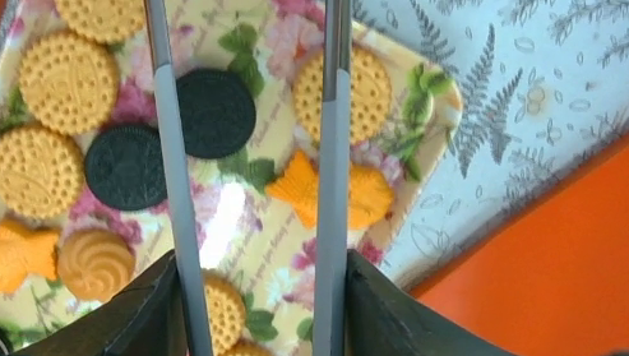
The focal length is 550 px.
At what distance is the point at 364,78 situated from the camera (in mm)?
270

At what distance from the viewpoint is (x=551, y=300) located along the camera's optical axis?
0.33 metres

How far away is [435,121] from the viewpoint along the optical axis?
11.33 inches

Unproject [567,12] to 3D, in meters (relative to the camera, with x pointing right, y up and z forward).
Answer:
(0.125, 0.082, 0.286)

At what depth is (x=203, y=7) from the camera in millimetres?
264

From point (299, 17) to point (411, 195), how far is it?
0.347ft

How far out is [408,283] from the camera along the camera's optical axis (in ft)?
1.05

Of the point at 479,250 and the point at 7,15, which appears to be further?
the point at 479,250

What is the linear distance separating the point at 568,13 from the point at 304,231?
0.567 ft

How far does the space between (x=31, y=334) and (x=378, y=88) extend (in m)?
0.24

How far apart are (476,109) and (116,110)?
0.18 m

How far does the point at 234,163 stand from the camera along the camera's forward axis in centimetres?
28.5

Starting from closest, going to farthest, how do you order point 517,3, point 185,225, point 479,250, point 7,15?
point 185,225
point 7,15
point 517,3
point 479,250

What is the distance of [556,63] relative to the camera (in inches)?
11.55

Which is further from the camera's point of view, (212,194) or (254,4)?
(212,194)

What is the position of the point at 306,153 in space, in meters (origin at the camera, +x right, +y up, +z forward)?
(-0.005, 0.012, 0.288)

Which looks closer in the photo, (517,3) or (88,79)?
(88,79)

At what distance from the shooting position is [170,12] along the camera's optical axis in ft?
0.86

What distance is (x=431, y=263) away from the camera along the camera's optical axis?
31.8 centimetres

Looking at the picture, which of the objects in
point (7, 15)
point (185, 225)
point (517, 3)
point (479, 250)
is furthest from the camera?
point (479, 250)

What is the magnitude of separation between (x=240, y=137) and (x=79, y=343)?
0.638 ft

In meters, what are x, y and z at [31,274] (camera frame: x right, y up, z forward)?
(-0.157, -0.054, 0.291)

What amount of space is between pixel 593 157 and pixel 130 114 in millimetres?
246
